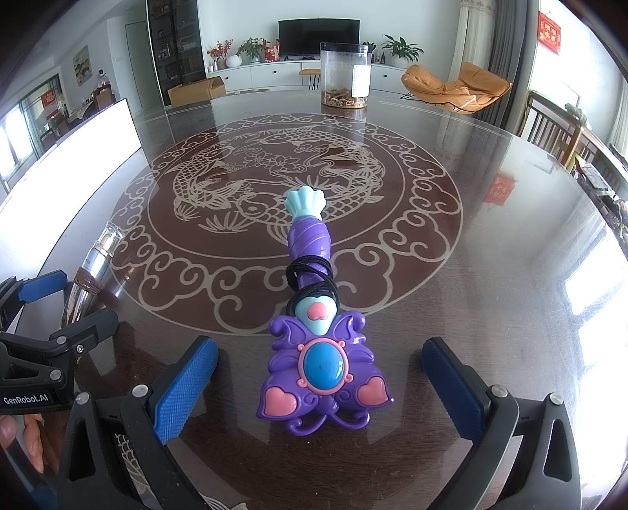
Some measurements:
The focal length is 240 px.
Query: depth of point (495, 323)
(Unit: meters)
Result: Point (495, 323) sits about 0.117 metres away.
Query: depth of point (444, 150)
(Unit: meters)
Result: Point (444, 150) sits about 0.250 metres away.
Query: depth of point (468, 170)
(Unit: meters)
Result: Point (468, 170) sits about 0.225 metres away.
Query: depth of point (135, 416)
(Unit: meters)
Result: Point (135, 416) sits about 0.049 metres away.
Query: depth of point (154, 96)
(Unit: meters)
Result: Point (154, 96) sits about 2.309 metres away.
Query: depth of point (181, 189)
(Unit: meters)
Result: Point (181, 189) sits about 0.198 metres away.
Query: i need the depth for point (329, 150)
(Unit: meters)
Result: Its depth is about 0.232 metres.
